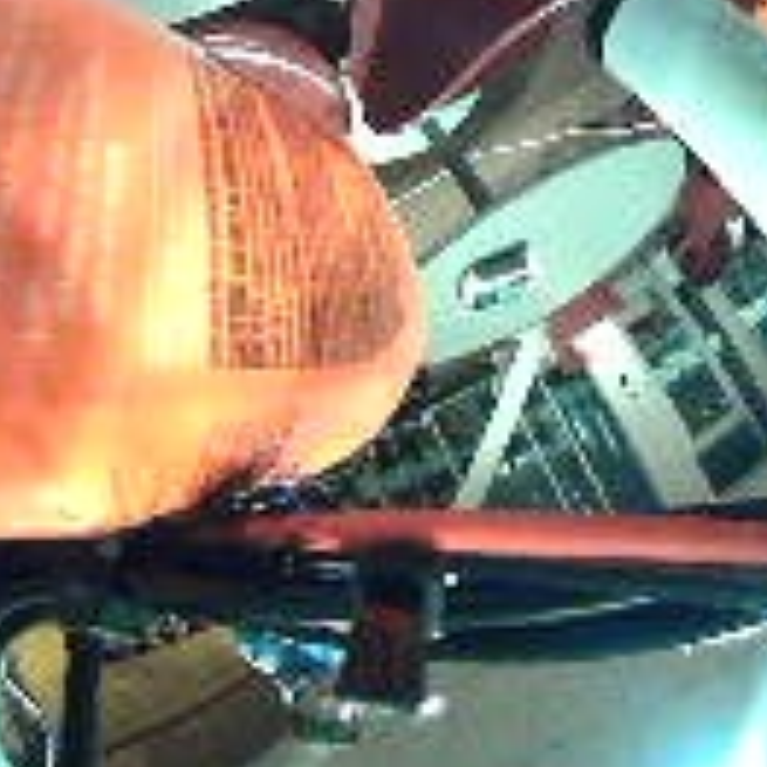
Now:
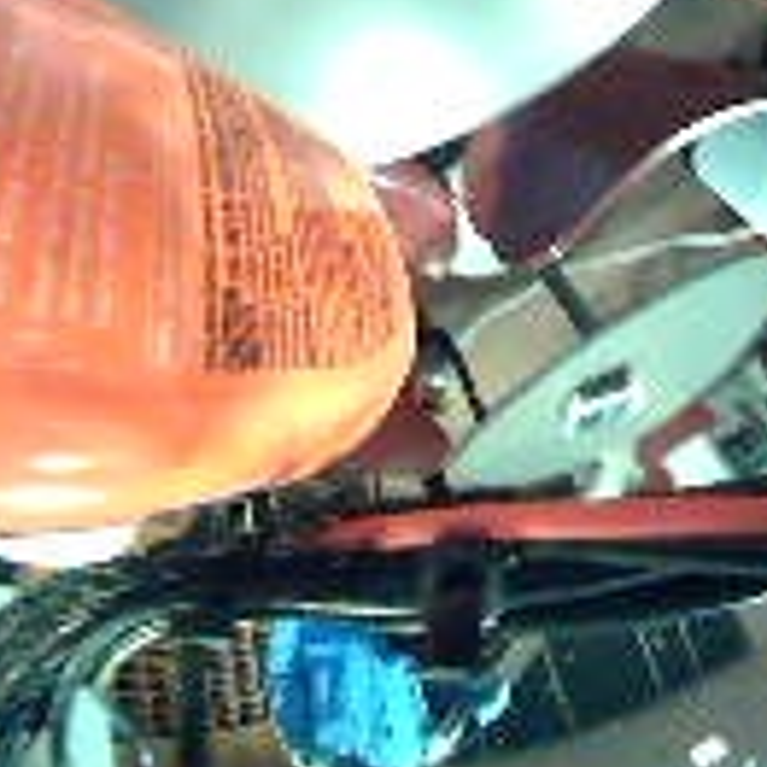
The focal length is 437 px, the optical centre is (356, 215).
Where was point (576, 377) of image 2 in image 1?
[471, 255]
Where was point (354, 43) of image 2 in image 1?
out of view
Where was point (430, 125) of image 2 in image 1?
out of view
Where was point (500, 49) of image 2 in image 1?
out of view
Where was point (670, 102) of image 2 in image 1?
out of view
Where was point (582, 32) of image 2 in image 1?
out of view
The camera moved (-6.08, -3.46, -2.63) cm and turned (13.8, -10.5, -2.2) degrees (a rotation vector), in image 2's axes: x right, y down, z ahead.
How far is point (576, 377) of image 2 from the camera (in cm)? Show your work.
Same point in image 1: (471, 255)
Lens distortion: too large to triangulate
Depth ≈ 78.7 cm
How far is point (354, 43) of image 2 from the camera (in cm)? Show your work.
Same point in image 1: out of view, so can't triangulate
Depth ≈ 30.0 cm
